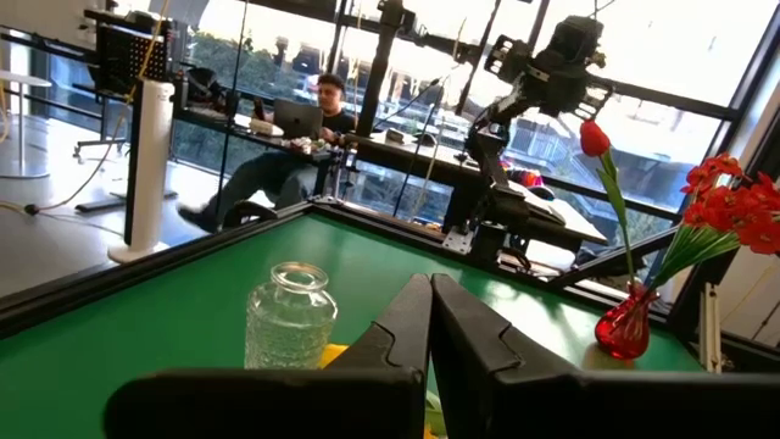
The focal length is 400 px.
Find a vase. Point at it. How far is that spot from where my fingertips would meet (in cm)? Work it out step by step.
Where the fingertips would meet: pixel (430, 292), depth ~ 11.0 cm
Vase: pixel (290, 315), depth ~ 32.2 cm
Ahead = object depth - fingertip depth = 32.2 - 11.0 = 21.2 cm
Right of the fingertips ~ -9.4 cm
Down from the fingertips ~ 5.6 cm
Straight-line distance = sqrt(ahead**2 + right**2 + down**2) = sqrt(21.2**2 + (-9.4)**2 + 5.6**2) = 23.9 cm
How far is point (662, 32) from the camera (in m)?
2.845
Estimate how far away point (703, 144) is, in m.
3.015
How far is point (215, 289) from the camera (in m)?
0.463
